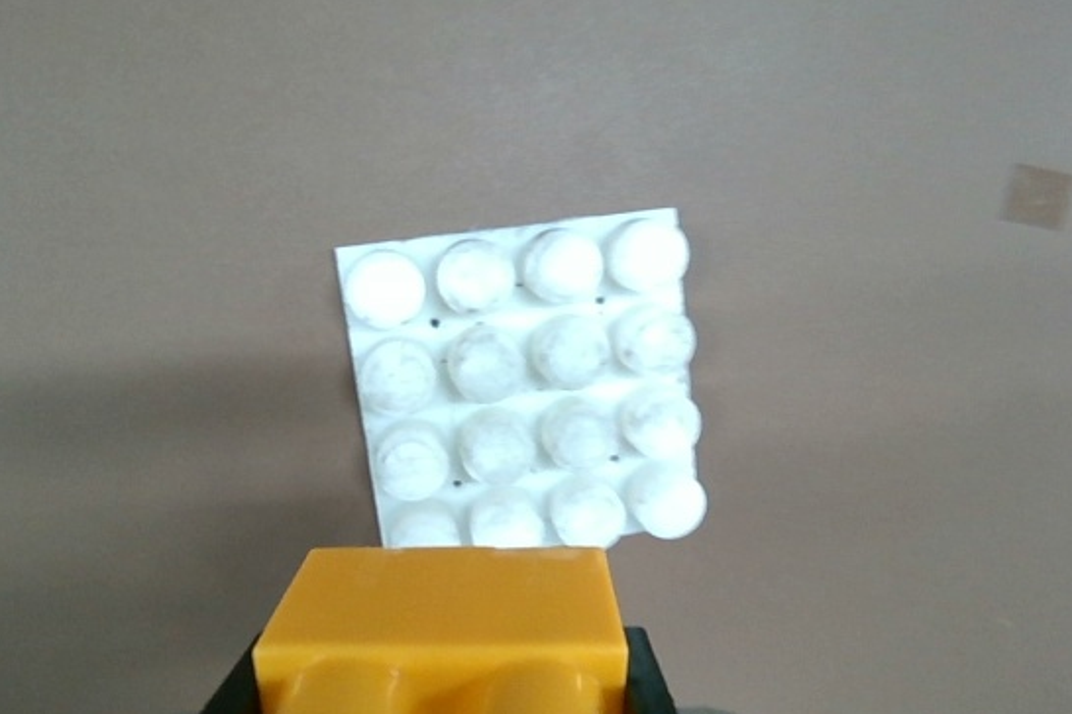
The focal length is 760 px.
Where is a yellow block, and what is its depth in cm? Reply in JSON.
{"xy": [458, 673], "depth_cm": 12.5}
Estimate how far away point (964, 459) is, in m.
0.331
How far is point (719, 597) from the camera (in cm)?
32.7
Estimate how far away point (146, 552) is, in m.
0.287
